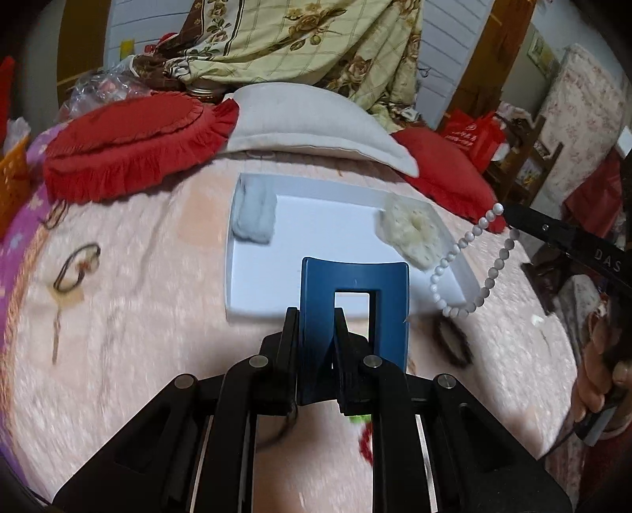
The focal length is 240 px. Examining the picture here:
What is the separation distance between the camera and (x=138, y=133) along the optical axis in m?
0.24

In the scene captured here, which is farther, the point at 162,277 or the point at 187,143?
the point at 187,143

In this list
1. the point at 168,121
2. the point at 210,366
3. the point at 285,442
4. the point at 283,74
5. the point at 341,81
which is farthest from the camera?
the point at 341,81

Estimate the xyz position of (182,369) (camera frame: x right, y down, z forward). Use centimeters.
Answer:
(-11.0, 9.4, 16.9)

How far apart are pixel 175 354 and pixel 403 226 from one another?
1.044 feet

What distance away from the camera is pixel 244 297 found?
229 millimetres

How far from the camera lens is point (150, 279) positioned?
20.9 cm

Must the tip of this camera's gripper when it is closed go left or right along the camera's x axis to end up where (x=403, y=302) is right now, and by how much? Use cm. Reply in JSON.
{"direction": "right", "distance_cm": 4.1}

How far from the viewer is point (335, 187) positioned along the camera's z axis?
35.6 centimetres

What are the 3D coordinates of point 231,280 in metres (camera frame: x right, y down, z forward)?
(-0.083, 0.022, 0.237)

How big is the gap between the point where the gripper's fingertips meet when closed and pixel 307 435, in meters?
0.12

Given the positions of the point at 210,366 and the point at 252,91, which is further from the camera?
the point at 252,91

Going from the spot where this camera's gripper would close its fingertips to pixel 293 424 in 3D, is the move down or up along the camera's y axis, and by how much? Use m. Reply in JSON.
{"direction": "down", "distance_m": 0.102}

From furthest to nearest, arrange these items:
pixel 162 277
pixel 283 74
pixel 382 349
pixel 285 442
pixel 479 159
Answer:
pixel 479 159 > pixel 283 74 > pixel 162 277 > pixel 285 442 > pixel 382 349

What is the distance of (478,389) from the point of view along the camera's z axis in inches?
8.69

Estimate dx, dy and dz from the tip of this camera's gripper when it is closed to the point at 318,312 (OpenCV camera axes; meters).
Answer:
(0.002, -0.012, -0.031)

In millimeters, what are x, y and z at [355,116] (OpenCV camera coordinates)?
(83, -279, 414)

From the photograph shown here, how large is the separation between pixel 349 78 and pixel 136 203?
0.86m

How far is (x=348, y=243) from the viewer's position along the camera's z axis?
0.32 metres

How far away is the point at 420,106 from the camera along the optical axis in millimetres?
1022

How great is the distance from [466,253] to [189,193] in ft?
1.53

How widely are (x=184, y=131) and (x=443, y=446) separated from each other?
1.342ft

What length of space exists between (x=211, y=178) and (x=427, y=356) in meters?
0.36

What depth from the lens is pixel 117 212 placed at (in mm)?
245

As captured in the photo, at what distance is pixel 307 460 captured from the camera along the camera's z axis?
147 millimetres

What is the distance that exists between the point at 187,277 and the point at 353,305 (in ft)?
0.56

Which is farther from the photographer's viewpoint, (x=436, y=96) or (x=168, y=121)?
(x=436, y=96)
